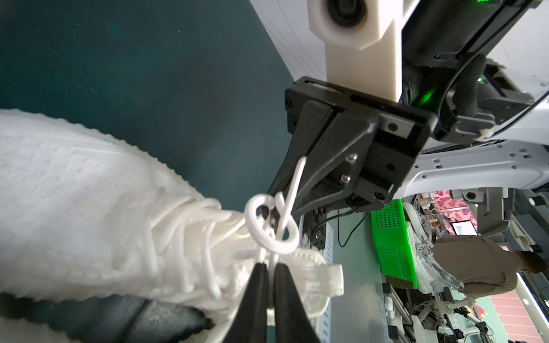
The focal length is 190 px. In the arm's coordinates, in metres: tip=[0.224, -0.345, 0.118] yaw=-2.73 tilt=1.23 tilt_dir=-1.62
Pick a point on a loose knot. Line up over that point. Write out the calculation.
Loose knot: pixel (267, 237)
Spot straight below the gripper: (218, 277)
Gap right in the image ≈ -0.012 m, after correcting for the viewing angle (in raw pixels, the point is right of the landing spot)
Gap up in the image ≈ 0.013 m
Image right, in the arm's axes = (cos(yaw), sin(yaw)) = (cos(-2.73), sin(-2.73)) = (-0.916, -0.400)
Image up, in the arm's axes = (-sin(yaw), cos(yaw)) = (0.400, -0.916)
Move = gap right × image right + gap up × image up = -0.012 × (-0.916, -0.400) + 0.013 × (0.400, -0.916) = (0.016, -0.007) m
Target = tip + move = (0.224, -0.345) + (0.016, -0.007) = (0.240, -0.352) m
Length of the move = √(0.016² + (-0.007)²) = 0.017 m
Lined up before the move (within 0.02 m)? 0.017 < 0.02, so yes
